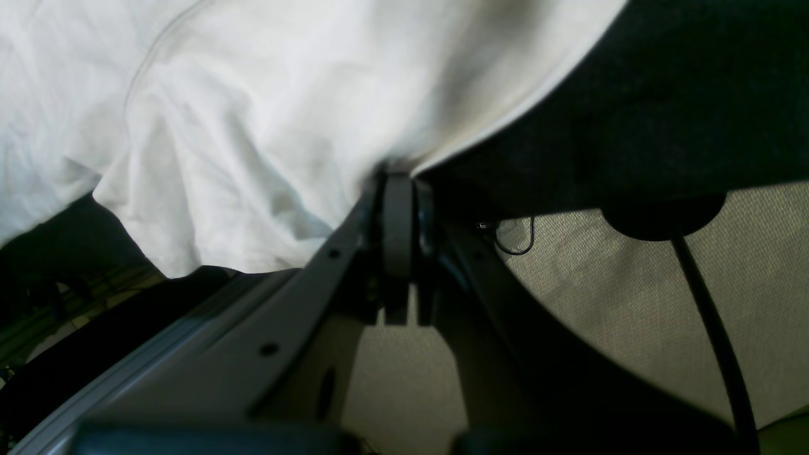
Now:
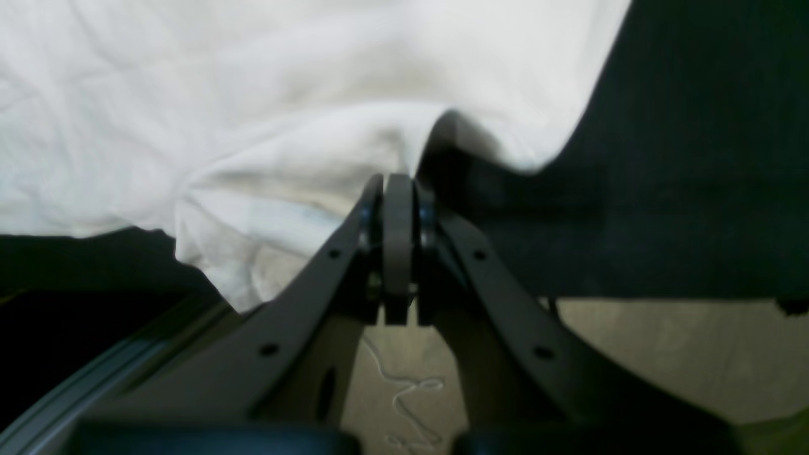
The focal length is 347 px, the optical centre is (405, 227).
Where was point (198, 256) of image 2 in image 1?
[109, 199]
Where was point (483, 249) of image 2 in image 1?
on the gripper
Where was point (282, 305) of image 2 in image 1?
on the gripper
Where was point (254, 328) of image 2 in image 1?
on the gripper
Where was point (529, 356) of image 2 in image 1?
on the gripper
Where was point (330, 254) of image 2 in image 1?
on the gripper
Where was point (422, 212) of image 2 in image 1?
on the gripper
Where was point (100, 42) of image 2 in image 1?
out of view
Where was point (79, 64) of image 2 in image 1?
out of view
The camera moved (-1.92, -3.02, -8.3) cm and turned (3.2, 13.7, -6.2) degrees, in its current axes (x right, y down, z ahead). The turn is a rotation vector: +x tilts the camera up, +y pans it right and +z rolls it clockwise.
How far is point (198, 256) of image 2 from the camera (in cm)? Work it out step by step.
Same point in image 1: (109, 199)
Lens distortion: small
Without the rotation = (109, 199) rotated by (-3.2, -13.7, 6.2) degrees = (-66, 167)
Parallax in x = -66 - 198 = -264 px
Pixels from centre = -66 - 405 = -471 px
Depth = (focal length * move right - pixels from centre * move ahead) / parallax = (347 * (-1.92) - (-471) * (-8.3)) / (-264) = (-666.24 - 3909.3) / (-264) = -4575.54 / (-264) = 17.3 cm
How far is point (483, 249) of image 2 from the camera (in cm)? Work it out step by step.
Same point in image 1: it moves with the camera, so can't triangulate
Depth by eye ~ 8.6 cm
